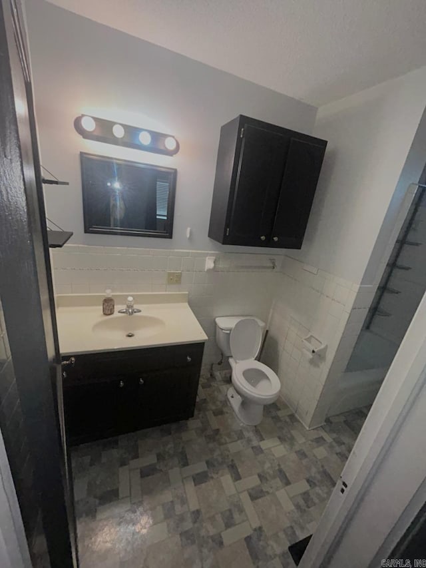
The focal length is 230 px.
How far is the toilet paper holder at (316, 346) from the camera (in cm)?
170.2
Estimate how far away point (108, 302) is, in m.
1.547
